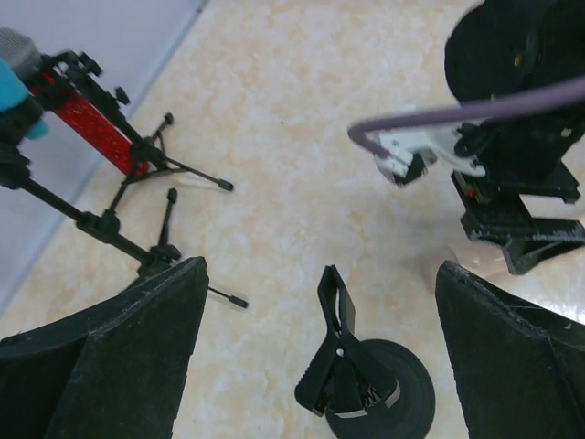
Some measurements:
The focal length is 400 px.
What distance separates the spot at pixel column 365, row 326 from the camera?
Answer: 424 mm
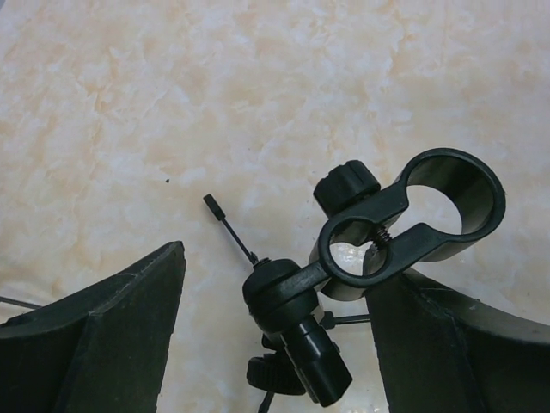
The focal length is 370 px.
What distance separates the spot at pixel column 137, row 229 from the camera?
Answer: 310 mm
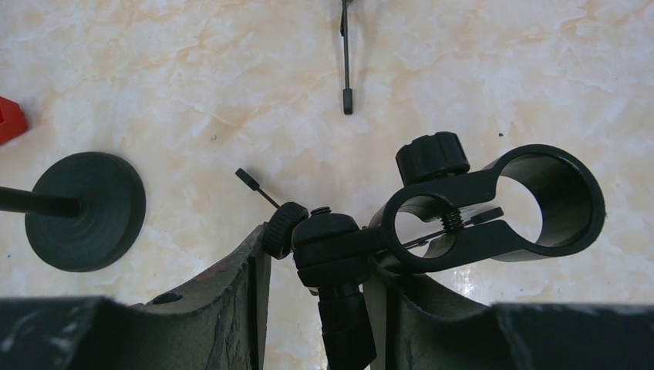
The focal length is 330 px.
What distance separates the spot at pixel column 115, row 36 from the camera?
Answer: 342 mm
